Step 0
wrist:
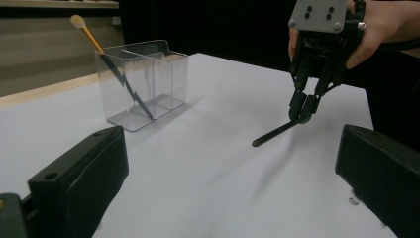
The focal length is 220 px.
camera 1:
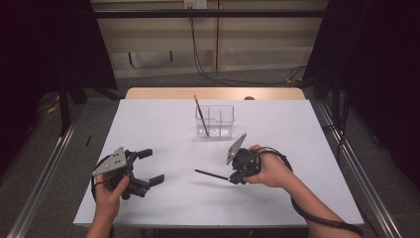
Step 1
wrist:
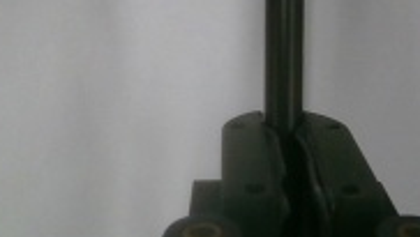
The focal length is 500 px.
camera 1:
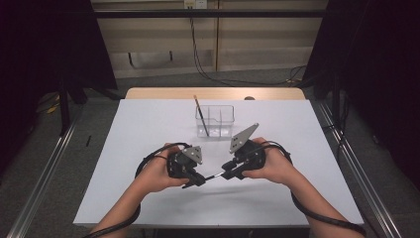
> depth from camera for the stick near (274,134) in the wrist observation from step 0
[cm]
23.4 centimetres
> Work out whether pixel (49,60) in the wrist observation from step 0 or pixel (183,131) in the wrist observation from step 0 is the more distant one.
Pixel (49,60) in the wrist observation from step 0
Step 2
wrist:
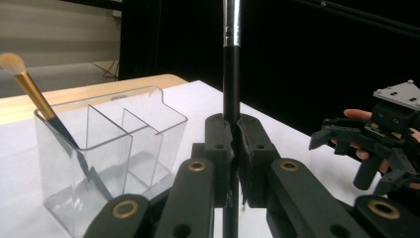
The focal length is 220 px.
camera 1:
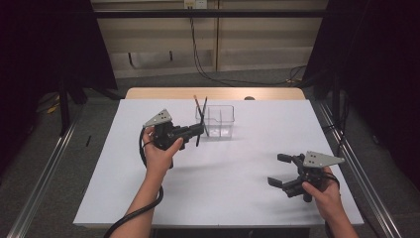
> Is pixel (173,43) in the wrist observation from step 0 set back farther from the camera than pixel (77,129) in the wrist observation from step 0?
Yes
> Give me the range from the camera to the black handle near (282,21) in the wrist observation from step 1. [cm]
9.4 centimetres
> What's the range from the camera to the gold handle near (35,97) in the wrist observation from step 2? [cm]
15.2 centimetres
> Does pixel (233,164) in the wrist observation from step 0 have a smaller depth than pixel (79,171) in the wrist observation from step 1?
No
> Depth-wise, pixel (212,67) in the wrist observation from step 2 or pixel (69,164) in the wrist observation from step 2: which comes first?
Pixel (69,164) in the wrist observation from step 2
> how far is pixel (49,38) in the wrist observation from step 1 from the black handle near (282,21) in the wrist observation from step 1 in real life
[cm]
9.9 centimetres
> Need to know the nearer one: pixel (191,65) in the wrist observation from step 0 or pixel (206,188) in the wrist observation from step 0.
Pixel (206,188) in the wrist observation from step 0
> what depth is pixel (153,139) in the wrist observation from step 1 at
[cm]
16.0 centimetres
